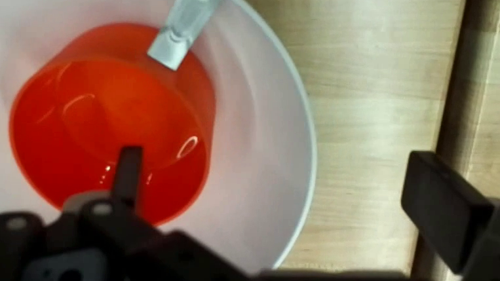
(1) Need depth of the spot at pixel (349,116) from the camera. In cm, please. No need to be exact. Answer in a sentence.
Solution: The depth is 27 cm.
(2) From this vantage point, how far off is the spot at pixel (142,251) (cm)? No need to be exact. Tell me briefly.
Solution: 9 cm.
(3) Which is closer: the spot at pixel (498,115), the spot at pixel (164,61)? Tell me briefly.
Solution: The spot at pixel (164,61), it seems.
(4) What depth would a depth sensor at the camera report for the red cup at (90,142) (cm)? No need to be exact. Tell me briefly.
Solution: Approximately 25 cm.
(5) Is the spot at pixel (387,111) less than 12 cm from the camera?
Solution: No
